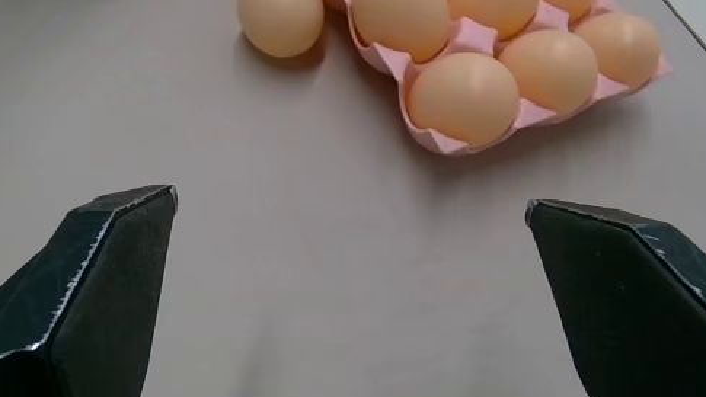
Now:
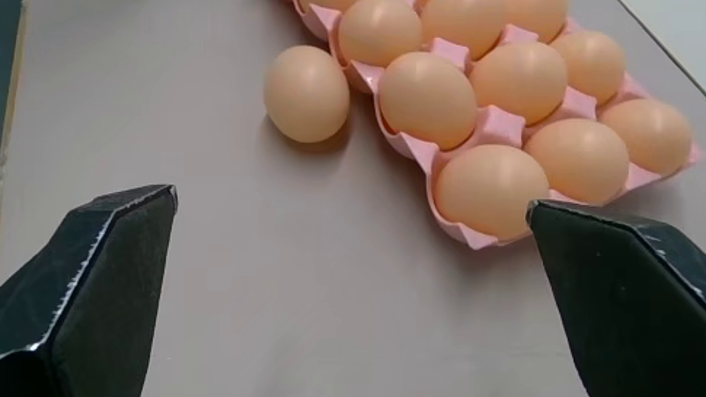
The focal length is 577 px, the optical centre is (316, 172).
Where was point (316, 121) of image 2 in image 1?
[290, 35]
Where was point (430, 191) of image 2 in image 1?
[402, 101]
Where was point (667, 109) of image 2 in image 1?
[637, 22]
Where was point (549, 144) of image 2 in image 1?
[521, 54]
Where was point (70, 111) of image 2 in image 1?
[41, 29]
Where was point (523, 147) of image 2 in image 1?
[495, 56]
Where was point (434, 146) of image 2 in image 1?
[407, 56]
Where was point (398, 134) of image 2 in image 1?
[370, 45]
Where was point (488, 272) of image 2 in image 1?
[460, 181]
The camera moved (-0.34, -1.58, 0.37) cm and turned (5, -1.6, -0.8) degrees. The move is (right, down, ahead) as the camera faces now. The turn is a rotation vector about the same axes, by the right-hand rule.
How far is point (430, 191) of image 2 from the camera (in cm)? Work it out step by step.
Same point in image 1: (402, 101)
Lens distortion: small
Corrected for the turn = (402, 101) rotated by (-5, 1.6, 0.8) degrees = (419, 153)
Disparity in y = 153 - 191 = -38 px
Pixels from centre = 153 - 172 = -19 px
Depth = (focal length * move down - pixels from centre * move ahead) / disparity = (577 * (-1.58) - (-19) * 0.37) / (-38) = (-911.66 - (-7.03)) / (-38) = -904.63 / (-38) = 23.8 cm
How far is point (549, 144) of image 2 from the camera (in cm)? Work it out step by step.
Same point in image 1: (521, 54)
Lens distortion: small
Corrected for the turn = (521, 54) rotated by (-5, 1.6, 0.8) degrees = (538, 108)
Disparity in y = 108 - 144 = -36 px
Pixels from centre = 108 - 172 = -64 px
Depth = (focal length * move down - pixels from centre * move ahead) / disparity = (577 * (-1.58) - (-64) * 0.37) / (-36) = (-911.66 - (-23.68)) / (-36) = -887.98 / (-36) = 24.7 cm
